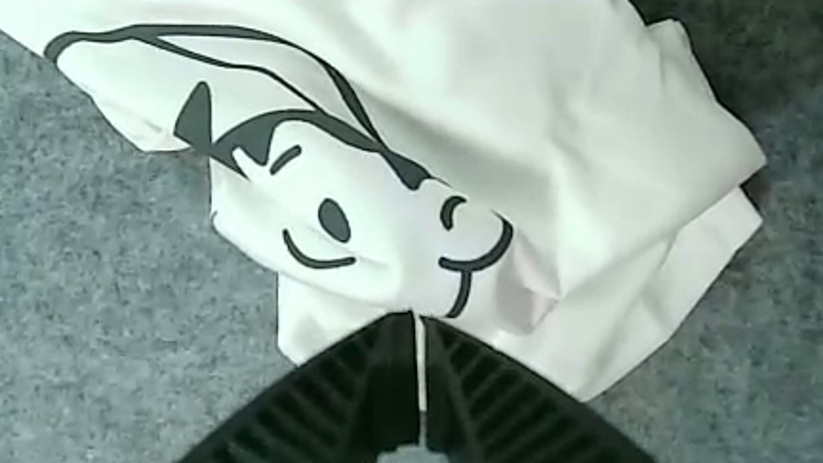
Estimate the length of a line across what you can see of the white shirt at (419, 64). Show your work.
Actual size: about 15.2 cm
Endpoints: (58, 64), (694, 64)
Apparent size = 694 - 58 = 636 px
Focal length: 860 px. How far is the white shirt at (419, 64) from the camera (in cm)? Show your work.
Depth = focal length * actual size / apparent size = 860 * 15.2 / 636 = 20.6 cm
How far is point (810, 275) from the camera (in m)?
0.232
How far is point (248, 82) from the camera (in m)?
0.198
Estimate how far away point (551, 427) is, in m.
0.105
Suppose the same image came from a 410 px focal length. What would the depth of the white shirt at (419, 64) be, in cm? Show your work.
Depth = focal length * actual size / apparent size = 410 * 15.2 / 636 = 9.8 cm
